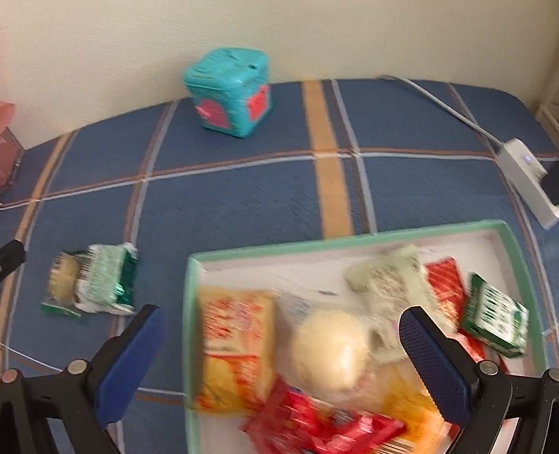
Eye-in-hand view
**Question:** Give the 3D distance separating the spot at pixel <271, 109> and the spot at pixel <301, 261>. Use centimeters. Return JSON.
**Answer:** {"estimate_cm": 21.1}

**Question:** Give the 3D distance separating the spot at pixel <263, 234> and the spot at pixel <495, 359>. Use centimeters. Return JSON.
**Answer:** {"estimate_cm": 24.0}

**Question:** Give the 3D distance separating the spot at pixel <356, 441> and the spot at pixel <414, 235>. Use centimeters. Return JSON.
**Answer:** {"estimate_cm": 16.5}

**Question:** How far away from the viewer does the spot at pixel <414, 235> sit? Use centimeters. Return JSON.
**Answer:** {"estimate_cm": 21.6}

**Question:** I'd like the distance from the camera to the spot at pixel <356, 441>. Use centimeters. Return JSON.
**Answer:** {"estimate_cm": 10.7}

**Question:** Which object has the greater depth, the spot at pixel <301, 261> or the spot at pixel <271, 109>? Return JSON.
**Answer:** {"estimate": "spot at pixel <271, 109>"}

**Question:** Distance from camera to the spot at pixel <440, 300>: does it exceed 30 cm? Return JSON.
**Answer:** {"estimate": false}

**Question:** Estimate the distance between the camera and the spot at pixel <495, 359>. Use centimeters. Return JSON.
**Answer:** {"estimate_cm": 16.7}

